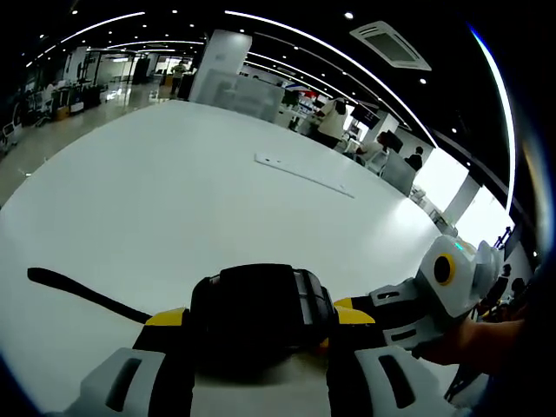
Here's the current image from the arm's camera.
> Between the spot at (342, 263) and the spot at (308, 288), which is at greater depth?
The spot at (342, 263)
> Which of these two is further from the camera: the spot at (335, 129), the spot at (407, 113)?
The spot at (407, 113)
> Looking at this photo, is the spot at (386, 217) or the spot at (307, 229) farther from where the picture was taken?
The spot at (386, 217)
